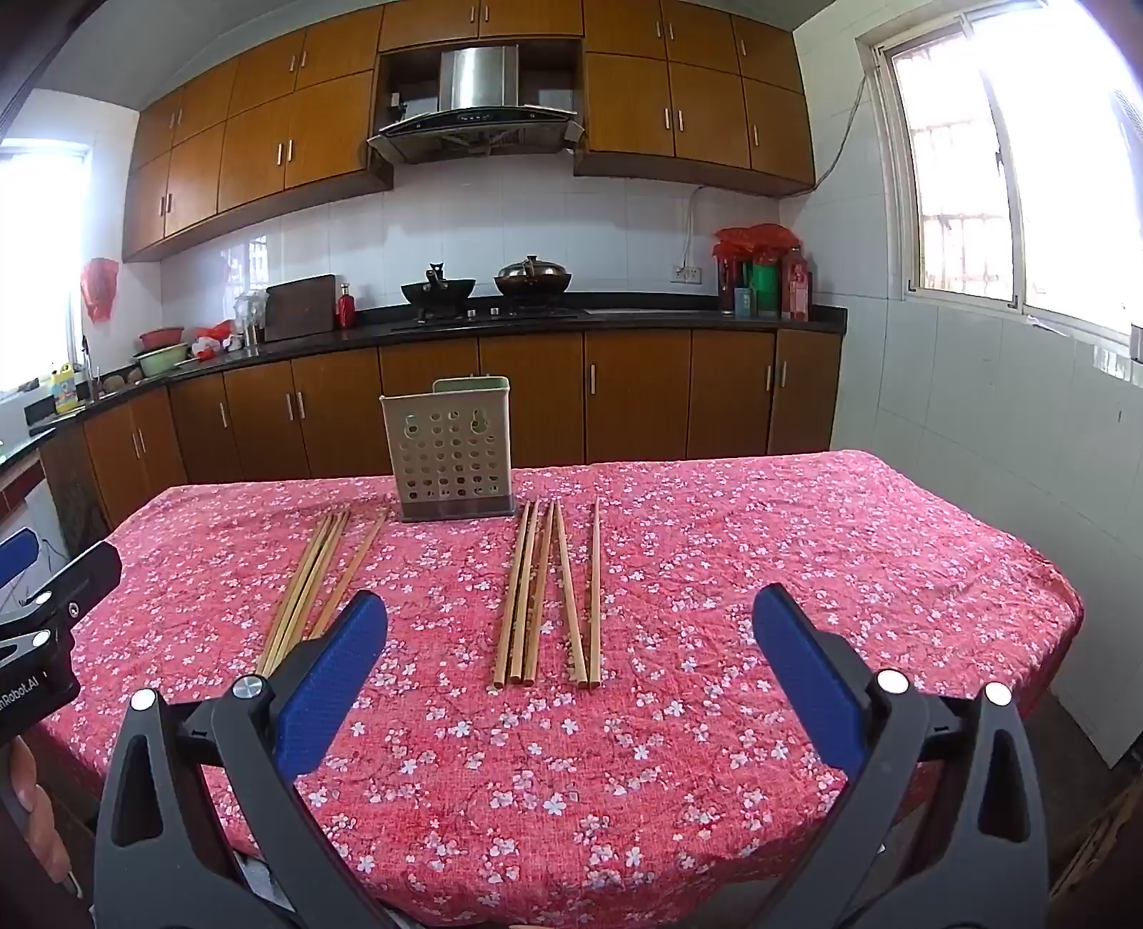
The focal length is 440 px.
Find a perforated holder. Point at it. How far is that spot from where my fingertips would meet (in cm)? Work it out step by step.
Where the fingertips would meet: pixel (574, 586), depth ~ 12.9 cm
Perforated holder: pixel (450, 449), depth ~ 44.7 cm
Ahead = object depth - fingertip depth = 44.7 - 12.9 = 31.8 cm
Right of the fingertips ~ -12.6 cm
Down from the fingertips ~ -5.2 cm
Distance = sqrt(ahead**2 + right**2 + down**2) = sqrt(31.8**2 + (-12.6)**2 + (-5.2)**2) = 34.6 cm
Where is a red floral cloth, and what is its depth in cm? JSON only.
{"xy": [553, 805], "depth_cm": 18.0}
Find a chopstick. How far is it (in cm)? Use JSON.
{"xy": [545, 547], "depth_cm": 41.4}
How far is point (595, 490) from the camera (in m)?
0.544
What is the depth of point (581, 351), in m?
1.580
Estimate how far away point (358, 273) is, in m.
1.867
